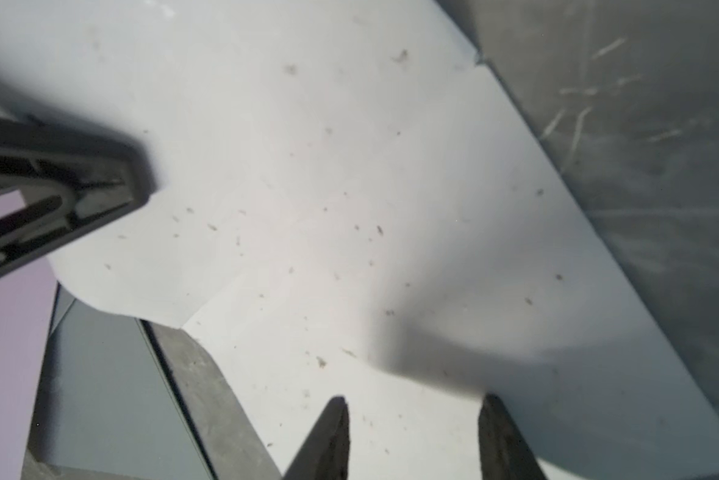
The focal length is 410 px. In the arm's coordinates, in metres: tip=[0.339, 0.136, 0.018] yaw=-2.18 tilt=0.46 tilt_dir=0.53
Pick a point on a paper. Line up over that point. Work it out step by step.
Paper: pixel (283, 113)
Spot straight below the gripper: (432, 390)
Error right in the image: about -0.031 m
Error up in the image: about 0.064 m
Image right, in the arm's axes = (cos(yaw), sin(yaw)) = (cos(-2.18), sin(-2.18)) = (-0.572, -0.820)
Image up, in the arm's axes = (-sin(yaw), cos(yaw)) = (0.820, -0.572)
Move = error right * image right + error up * image up = -0.031 * (-0.572, -0.820) + 0.064 * (0.820, -0.572) = (0.070, -0.011) m
Goal = tip + move = (0.339, 0.136) + (0.070, -0.011) = (0.409, 0.125) m
Distance to move = sqrt(0.070^2 + (-0.011)^2) = 0.071 m
Lined up before moving (within 0.02 m)? 0.071 >= 0.02, so no
